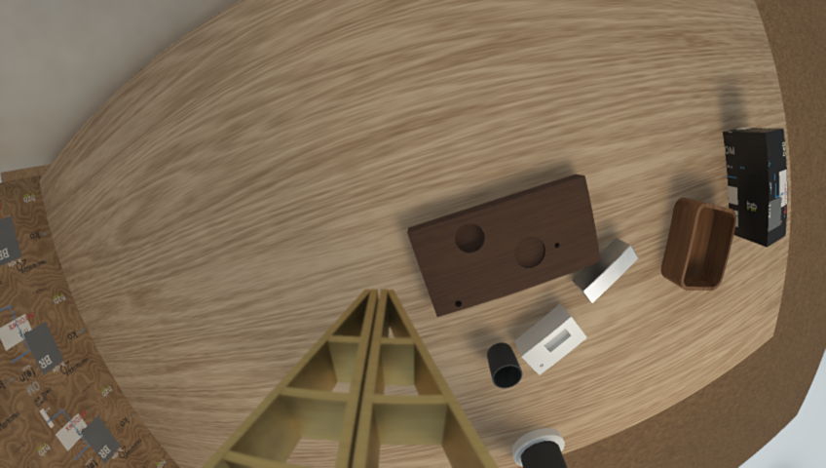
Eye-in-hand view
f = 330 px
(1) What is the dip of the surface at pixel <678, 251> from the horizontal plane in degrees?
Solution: 90 degrees
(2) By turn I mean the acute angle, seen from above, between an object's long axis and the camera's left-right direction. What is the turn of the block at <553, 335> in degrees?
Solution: 43 degrees
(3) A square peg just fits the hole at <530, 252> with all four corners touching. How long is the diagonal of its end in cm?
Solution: 3.7 cm
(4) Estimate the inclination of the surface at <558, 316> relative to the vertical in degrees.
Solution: 0 degrees
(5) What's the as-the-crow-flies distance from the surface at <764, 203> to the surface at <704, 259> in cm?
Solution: 13.3 cm
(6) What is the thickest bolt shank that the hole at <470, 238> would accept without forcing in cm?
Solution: 3.2 cm
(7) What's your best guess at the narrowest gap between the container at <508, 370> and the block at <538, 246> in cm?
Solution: 7.5 cm
